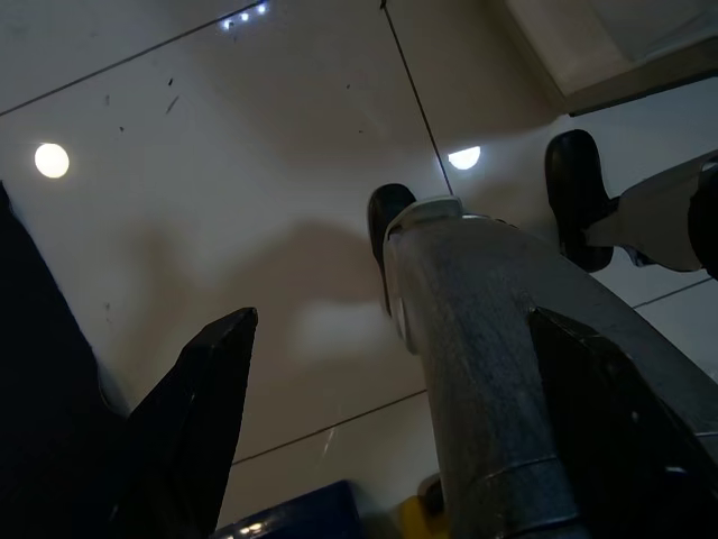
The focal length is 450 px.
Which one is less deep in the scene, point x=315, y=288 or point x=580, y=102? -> Going with point x=580, y=102.
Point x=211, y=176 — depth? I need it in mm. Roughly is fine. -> 580 mm or so.
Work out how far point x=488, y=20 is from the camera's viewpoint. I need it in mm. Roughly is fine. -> Maybe 551 mm.
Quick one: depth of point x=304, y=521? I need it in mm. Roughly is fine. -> Depth: 649 mm.
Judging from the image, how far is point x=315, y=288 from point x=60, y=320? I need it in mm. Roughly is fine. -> About 335 mm.
